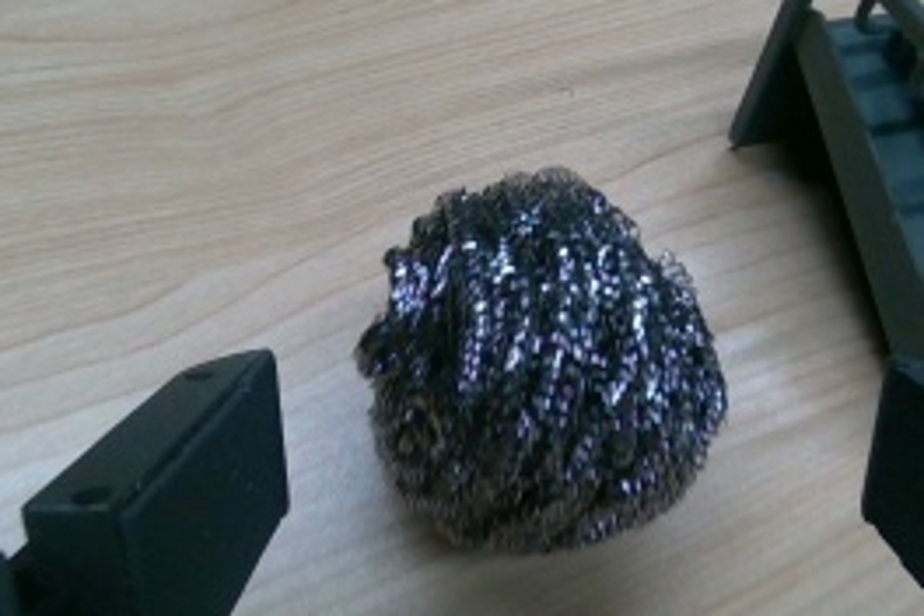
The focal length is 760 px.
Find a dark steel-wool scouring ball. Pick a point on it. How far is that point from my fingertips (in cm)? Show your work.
Where the fingertips would meet: at (569, 404), depth ~ 11.4 cm
Dark steel-wool scouring ball: at (537, 348), depth ~ 10.1 cm
Ahead = object depth - fingertip depth = 10.1 - 11.4 = -1.3 cm
Right of the fingertips ~ -0.5 cm
Down from the fingertips ~ -0.8 cm
Total distance = sqrt(ahead**2 + right**2 + down**2) = sqrt((-1.3)**2 + (-0.5)**2 + (-0.8)**2) = 1.6 cm
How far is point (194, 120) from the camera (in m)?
0.184
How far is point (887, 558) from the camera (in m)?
0.146
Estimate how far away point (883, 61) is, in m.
0.160
